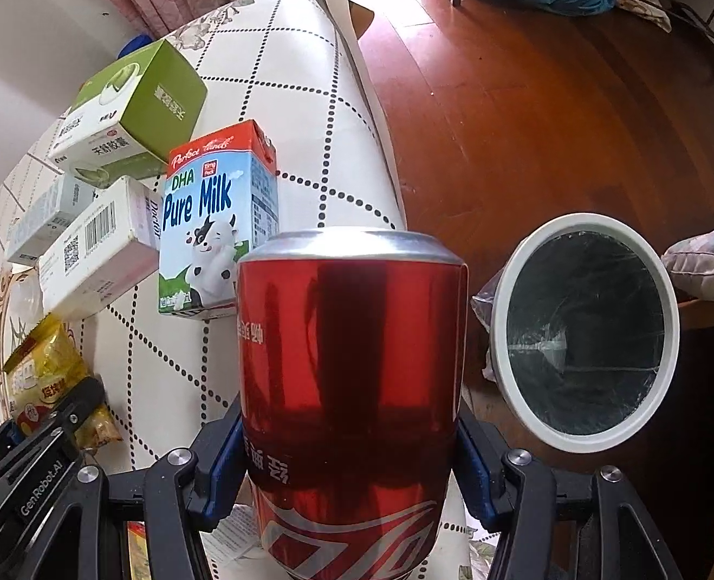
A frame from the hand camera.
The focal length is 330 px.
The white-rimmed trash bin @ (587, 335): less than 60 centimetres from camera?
yes

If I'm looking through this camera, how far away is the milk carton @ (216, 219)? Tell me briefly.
Close to 11.3 centimetres.

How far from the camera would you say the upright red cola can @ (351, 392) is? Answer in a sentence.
It's roughly 6.9 centimetres from the lens.

